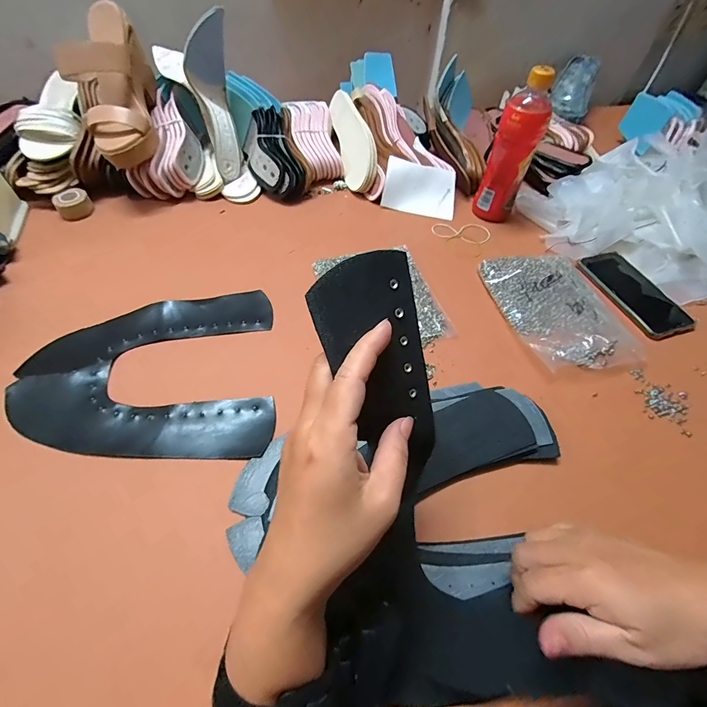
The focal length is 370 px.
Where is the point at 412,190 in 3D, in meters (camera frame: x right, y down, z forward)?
(0.097, -0.270, 0.616)

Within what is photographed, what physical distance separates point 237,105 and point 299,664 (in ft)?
2.52

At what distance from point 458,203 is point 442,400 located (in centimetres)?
41.9

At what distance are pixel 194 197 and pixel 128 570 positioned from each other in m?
0.58

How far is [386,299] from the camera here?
22.1 cm

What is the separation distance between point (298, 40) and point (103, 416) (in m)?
0.81

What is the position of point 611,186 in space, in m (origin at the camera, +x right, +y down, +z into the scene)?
(0.425, -0.274, 0.612)

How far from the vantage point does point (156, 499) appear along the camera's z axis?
1.859 feet

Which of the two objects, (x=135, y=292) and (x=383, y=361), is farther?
(x=135, y=292)

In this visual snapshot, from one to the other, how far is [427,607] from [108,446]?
31.9cm

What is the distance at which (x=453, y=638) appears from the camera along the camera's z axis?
0.27 m

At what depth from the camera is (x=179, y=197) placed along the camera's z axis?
624mm

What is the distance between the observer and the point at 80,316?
0.48 metres

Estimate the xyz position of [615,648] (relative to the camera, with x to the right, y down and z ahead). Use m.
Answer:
(0.151, 0.170, 0.214)

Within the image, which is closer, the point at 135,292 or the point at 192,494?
the point at 135,292

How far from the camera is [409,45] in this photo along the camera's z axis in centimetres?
82.1

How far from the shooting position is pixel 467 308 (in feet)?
1.67

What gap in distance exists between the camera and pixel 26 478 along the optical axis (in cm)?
45.4

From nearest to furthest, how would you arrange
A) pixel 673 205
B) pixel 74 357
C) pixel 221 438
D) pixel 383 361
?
pixel 383 361 → pixel 221 438 → pixel 74 357 → pixel 673 205

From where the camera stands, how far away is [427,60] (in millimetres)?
851

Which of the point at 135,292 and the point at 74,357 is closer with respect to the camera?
the point at 74,357

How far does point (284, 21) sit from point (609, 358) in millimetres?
840

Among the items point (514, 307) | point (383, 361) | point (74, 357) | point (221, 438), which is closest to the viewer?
point (383, 361)
